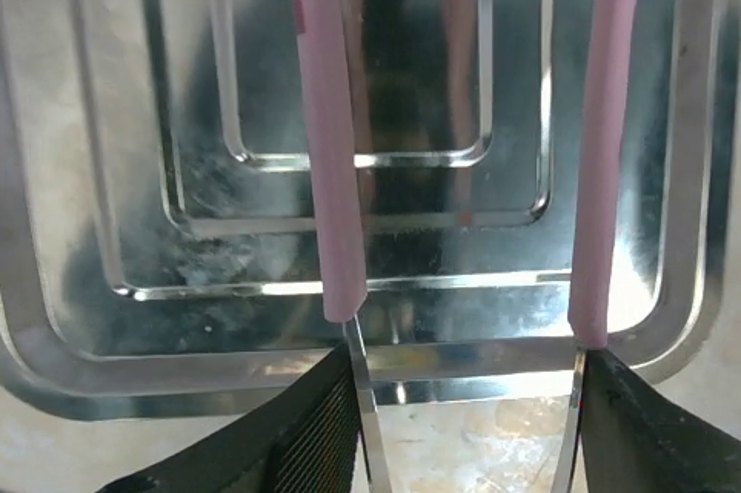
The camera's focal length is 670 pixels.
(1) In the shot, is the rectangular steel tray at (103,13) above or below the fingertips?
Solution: The rectangular steel tray at (103,13) appears above the fingertips in the shot.
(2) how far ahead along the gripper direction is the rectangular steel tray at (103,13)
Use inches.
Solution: The rectangular steel tray at (103,13): 4.6 inches.
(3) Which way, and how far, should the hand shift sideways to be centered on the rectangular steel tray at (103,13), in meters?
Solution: 0.116 meters to the left to line up with the rectangular steel tray at (103,13).
